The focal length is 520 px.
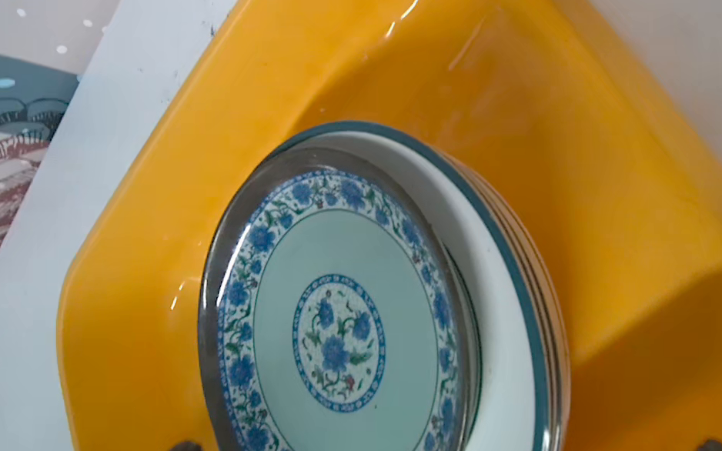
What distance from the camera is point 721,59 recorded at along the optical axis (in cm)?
16.4

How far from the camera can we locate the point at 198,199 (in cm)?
33.2

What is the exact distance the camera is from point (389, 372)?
215 millimetres

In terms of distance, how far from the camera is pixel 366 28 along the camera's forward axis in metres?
0.26

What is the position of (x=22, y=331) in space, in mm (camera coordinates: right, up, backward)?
(-338, -96, -609)

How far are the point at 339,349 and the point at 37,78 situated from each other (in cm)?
45.2

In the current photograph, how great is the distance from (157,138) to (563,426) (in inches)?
9.05

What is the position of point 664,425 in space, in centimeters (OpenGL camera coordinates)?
(11.0, -6.7, -17.8)

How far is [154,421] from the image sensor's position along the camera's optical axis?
36.7cm

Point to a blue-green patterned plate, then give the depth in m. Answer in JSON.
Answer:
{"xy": [341, 348], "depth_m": 0.232}

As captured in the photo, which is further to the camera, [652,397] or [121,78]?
[121,78]

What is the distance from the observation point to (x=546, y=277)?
188mm

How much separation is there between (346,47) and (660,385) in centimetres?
20.3

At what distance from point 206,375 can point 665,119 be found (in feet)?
0.76

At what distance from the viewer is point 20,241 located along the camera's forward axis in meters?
0.62

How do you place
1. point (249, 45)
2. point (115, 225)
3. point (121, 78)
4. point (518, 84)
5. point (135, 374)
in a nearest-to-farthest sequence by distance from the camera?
point (518, 84) → point (249, 45) → point (115, 225) → point (135, 374) → point (121, 78)

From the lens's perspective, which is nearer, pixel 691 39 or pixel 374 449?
pixel 691 39

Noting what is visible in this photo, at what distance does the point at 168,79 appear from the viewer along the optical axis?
1.395ft
